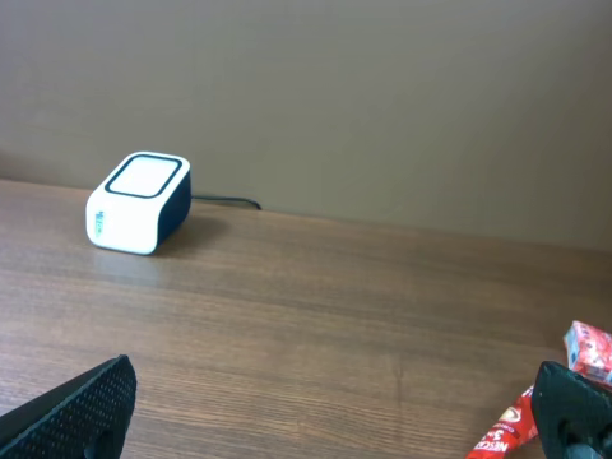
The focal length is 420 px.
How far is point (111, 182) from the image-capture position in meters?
0.511

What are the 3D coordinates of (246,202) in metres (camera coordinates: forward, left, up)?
(0.647, 0.090, 0.042)

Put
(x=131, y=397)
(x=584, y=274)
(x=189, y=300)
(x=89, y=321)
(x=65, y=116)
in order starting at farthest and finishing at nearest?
(x=65, y=116) > (x=584, y=274) > (x=189, y=300) > (x=89, y=321) > (x=131, y=397)

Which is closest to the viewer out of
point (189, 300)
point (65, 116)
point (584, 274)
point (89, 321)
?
point (89, 321)

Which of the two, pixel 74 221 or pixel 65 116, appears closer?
pixel 74 221

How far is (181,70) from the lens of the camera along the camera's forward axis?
1.884 feet

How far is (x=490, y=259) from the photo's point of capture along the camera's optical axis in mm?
553

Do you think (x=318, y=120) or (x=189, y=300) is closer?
(x=189, y=300)

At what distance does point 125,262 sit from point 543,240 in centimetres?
58.7

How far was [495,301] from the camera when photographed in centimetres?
46.3

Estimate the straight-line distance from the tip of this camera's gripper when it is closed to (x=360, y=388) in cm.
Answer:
26.2

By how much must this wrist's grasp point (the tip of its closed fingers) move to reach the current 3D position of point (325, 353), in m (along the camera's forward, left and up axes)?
(0.274, -0.012, -0.076)

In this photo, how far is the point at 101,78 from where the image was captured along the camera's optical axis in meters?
0.593

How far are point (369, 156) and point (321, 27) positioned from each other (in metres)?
0.181

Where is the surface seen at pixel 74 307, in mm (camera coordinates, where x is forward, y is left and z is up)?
(405, 218, -74)

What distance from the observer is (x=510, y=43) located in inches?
19.97

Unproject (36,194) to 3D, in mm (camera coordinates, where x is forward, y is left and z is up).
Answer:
(631, 394, 52)

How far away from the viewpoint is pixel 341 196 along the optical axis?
62.5cm

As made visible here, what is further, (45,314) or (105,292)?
(105,292)

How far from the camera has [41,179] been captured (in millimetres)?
674

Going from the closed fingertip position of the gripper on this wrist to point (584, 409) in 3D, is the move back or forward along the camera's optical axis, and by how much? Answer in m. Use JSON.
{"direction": "back", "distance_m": 0.022}

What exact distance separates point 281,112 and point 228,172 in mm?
122

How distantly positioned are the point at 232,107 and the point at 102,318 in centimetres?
32.9

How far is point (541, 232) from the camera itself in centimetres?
61.0

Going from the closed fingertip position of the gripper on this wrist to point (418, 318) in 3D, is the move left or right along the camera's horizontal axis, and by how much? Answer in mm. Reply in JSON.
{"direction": "right", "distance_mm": 112}

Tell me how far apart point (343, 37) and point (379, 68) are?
6.0cm

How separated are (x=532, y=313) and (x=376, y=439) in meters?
0.262
